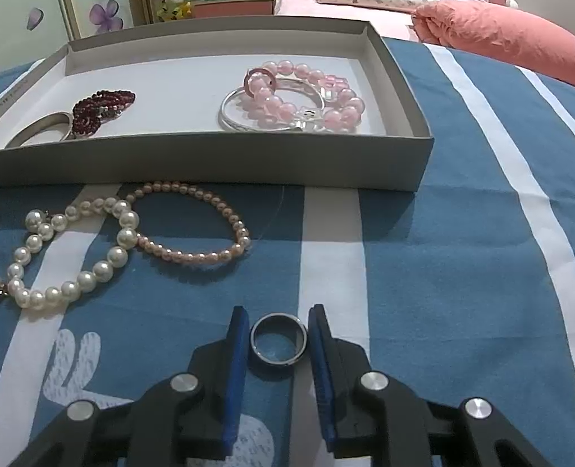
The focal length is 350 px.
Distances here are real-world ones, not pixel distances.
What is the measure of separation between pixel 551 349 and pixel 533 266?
46 millimetres

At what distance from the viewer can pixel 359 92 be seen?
0.246 m

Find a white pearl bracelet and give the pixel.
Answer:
(73, 261)

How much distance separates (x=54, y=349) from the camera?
11.8cm

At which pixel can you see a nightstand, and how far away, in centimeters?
(230,3), 158.3 centimeters

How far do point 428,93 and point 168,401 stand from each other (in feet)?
0.929

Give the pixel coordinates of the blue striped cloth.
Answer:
[477, 289]

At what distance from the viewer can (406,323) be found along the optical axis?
0.130m

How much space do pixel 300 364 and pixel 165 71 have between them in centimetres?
27.5

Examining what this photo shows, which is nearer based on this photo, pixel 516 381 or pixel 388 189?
pixel 516 381

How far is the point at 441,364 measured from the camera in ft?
0.390

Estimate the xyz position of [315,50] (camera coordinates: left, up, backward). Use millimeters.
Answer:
(-28, 173, -294)

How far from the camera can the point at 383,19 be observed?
4.270 feet

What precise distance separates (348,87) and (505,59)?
40.89 inches

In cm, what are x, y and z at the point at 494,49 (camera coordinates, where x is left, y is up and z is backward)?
(-67.3, 59.4, -85.0)

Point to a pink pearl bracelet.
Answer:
(196, 227)

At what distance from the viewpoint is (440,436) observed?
0.064 metres

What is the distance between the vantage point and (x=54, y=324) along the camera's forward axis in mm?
126

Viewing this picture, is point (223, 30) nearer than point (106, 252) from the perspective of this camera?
No

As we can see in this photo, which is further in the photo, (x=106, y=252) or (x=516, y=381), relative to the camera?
(x=106, y=252)

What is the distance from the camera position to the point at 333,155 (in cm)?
15.9

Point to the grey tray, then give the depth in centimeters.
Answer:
[191, 160], 16.4 centimeters

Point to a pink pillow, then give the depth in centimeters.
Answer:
[505, 31], 82.9 centimeters
